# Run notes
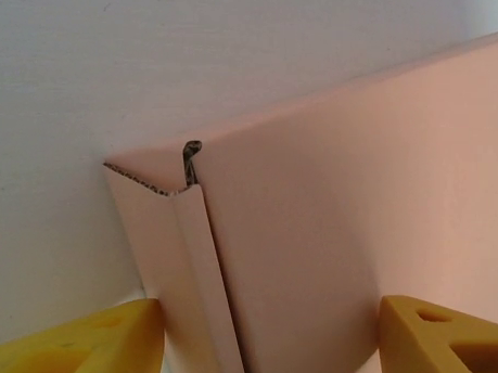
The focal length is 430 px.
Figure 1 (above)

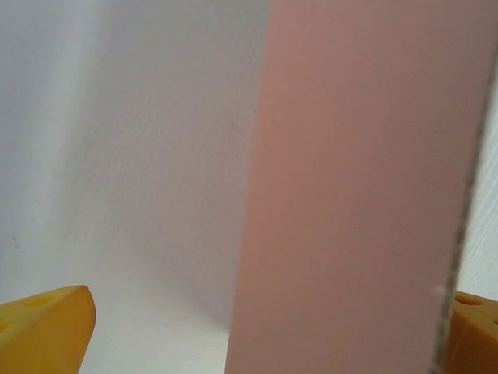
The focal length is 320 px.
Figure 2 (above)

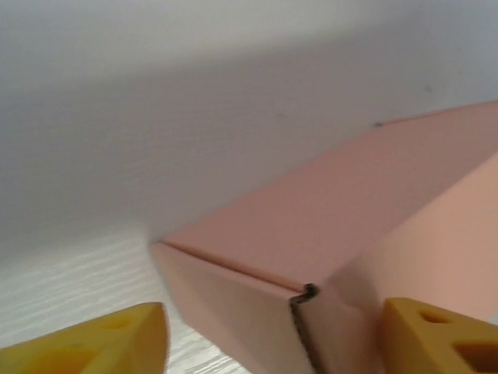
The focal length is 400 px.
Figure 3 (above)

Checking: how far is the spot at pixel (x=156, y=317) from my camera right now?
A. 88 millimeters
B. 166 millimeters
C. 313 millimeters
A.
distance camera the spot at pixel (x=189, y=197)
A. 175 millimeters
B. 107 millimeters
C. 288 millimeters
A.
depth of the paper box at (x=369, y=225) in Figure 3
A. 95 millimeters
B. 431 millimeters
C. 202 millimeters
A.
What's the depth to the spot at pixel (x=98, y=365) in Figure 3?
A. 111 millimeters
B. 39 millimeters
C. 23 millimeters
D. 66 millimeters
D.
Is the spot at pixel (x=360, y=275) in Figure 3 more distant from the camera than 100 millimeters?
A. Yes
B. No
B.
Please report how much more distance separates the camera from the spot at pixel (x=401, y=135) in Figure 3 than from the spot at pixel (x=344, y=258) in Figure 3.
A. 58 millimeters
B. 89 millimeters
B.
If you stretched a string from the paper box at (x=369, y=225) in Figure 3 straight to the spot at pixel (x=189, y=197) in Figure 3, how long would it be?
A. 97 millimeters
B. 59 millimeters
A.
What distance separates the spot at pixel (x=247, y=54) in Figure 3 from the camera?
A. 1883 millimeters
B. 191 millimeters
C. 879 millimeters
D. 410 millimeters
B.
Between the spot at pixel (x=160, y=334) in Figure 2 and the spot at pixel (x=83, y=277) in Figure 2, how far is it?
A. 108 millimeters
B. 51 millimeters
B.
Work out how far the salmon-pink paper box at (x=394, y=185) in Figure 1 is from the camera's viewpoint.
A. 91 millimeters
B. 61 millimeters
A.
